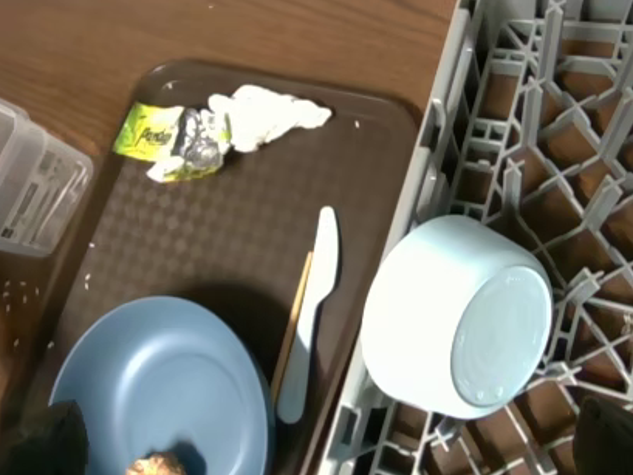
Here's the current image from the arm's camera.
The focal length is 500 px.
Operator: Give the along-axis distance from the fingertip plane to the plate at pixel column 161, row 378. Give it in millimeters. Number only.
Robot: 270
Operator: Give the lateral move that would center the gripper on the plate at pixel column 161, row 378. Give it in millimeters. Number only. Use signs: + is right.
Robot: -148
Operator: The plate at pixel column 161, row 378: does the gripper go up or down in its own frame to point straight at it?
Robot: down
